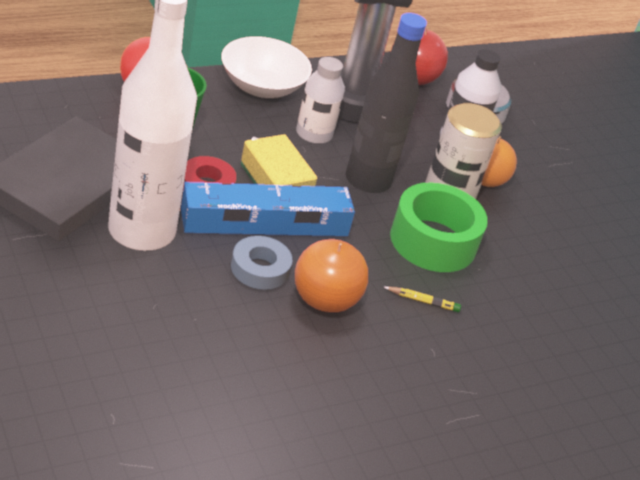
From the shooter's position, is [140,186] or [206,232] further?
[206,232]

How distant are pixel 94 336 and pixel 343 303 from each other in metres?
0.262

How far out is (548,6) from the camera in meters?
3.232

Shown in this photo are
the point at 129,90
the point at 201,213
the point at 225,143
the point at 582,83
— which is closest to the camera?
the point at 129,90

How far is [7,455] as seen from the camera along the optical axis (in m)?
1.069

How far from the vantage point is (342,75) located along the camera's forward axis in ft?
5.096

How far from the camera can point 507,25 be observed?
10.198 feet

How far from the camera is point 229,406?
1.162 metres

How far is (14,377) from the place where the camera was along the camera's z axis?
113.7 centimetres

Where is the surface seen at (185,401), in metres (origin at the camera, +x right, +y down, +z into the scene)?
(-0.132, 0.158, 1.156)

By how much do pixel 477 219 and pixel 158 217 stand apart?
1.230 feet

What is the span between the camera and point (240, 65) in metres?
1.593

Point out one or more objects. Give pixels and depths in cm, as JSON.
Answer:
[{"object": "bottle", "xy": [321, 102], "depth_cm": 147.2}]

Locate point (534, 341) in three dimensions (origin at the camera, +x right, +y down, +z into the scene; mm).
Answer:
(240, 113, 1317)

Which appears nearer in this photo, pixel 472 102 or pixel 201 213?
pixel 201 213

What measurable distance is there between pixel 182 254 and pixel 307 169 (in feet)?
0.644

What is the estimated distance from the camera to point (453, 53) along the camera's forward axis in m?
1.745

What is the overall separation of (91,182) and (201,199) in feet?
0.414
